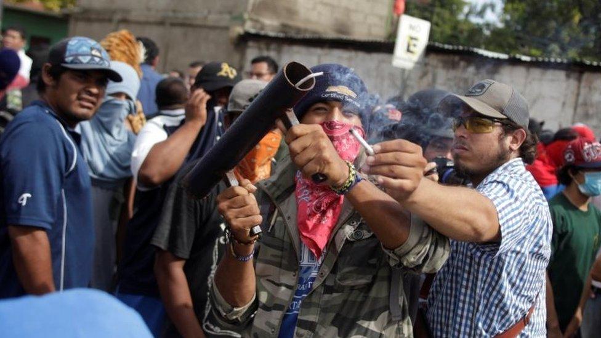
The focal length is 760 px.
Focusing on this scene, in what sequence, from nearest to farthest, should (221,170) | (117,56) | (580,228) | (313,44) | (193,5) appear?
(221,170) < (580,228) < (117,56) < (313,44) < (193,5)

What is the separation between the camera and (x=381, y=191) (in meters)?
2.31

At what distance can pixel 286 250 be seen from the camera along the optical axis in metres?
2.76

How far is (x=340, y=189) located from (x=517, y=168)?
93 cm

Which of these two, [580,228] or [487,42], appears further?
[487,42]

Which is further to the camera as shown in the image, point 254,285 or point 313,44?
point 313,44

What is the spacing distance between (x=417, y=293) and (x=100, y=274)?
8.72 ft

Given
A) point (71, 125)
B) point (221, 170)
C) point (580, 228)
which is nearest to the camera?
point (221, 170)

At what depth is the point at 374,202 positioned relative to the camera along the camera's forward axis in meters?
2.23

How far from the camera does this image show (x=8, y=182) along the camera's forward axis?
10.4 feet

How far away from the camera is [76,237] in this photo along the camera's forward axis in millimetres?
3467

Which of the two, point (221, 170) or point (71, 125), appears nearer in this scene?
point (221, 170)

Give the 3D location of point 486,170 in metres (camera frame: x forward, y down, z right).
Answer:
(2.88, 0.00, 0.71)

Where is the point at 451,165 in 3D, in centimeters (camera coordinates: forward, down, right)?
(358, -1, 71)

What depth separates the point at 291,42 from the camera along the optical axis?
15273 mm

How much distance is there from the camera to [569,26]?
13867 millimetres

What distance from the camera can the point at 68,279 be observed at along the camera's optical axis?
11.3 feet

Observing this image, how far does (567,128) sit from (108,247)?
16.5 ft

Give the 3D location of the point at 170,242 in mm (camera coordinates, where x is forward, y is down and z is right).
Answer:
(3551, 344, -611)

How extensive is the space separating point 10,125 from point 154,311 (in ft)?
3.94

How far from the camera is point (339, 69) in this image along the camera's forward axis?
2.78 meters

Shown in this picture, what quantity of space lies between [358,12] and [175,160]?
54.0 ft

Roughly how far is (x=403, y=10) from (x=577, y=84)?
8.26 metres
